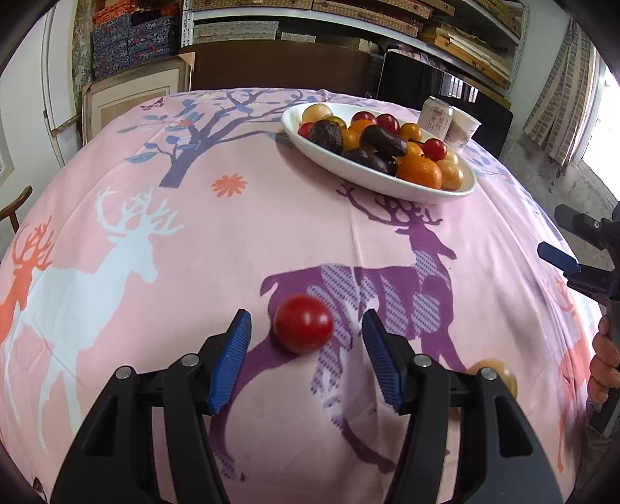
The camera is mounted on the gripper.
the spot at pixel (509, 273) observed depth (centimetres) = 18
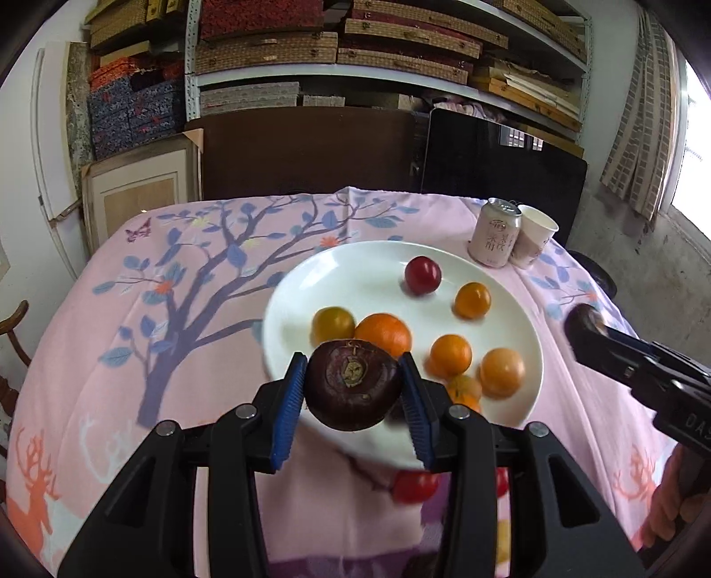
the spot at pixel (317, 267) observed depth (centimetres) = 29
